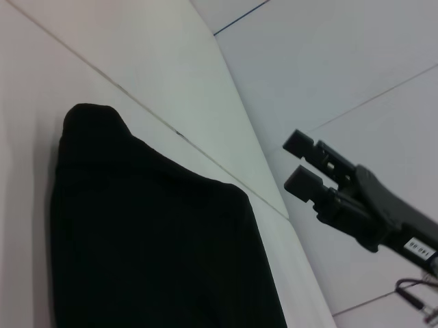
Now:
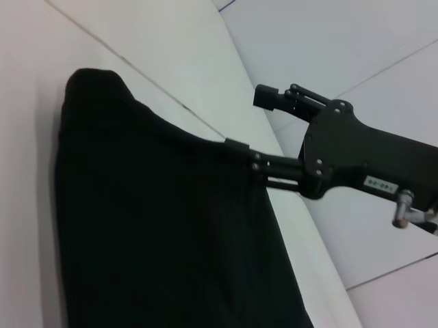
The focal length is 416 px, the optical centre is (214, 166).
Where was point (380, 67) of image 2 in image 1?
[370, 96]
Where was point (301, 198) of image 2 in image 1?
[290, 222]
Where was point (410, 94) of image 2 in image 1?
[398, 123]
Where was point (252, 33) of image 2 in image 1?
[246, 58]
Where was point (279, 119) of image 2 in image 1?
[269, 143]
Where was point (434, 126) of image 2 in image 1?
[421, 155]
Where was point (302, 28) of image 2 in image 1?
[295, 55]
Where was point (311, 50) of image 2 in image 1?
[303, 77]
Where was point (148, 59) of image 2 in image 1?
[144, 87]
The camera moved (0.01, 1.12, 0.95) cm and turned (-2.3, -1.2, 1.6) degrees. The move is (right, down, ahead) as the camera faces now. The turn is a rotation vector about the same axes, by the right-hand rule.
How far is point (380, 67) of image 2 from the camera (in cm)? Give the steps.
Same point in image 1: (370, 96)
Lens distortion: small
Without the rotation = (370, 96) rotated by (2.3, 1.2, -1.6) degrees = (379, 74)
Disparity in y = 74 − 67 = 7 px, too small to triangulate
Estimated depth ≈ 90.3 cm
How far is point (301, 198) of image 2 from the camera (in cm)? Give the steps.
Same point in image 1: (290, 222)
Lens distortion: small
Without the rotation = (290, 222) rotated by (2.3, 1.2, -1.6) degrees = (300, 203)
Disparity in y = 203 − 198 = 5 px, too small to triangulate
Estimated depth ≈ 90.4 cm
